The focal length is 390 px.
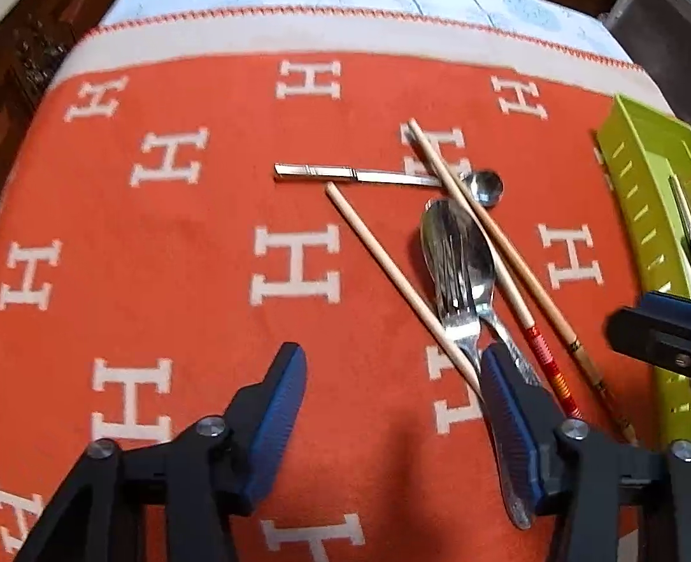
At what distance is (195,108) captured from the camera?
243 millimetres

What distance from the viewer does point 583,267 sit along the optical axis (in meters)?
0.225

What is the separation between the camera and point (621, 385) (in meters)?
0.195

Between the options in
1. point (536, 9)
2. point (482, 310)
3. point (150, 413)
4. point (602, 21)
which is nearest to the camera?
point (150, 413)

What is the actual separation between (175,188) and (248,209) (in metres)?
0.050

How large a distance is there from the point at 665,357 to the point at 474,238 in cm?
12.0

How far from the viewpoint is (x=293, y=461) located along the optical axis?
17.0 cm

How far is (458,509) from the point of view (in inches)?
6.51

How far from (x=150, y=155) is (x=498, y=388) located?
9.43 inches

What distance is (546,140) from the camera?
0.265m

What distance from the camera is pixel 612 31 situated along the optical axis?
64.4 centimetres

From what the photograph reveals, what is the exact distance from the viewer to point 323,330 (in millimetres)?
196

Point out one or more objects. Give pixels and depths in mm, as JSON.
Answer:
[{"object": "orange cloth", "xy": [148, 306], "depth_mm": 190}, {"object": "small spoon", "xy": [390, 178], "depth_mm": 231}]

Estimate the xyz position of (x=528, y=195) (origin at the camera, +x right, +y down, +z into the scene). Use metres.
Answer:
(0.124, -0.058, 0.242)

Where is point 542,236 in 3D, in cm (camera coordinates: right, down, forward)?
(12.7, -2.8, 23.0)

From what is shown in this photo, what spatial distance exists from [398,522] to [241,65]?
1.037 feet

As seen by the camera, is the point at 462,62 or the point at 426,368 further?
the point at 462,62

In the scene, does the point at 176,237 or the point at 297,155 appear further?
the point at 297,155
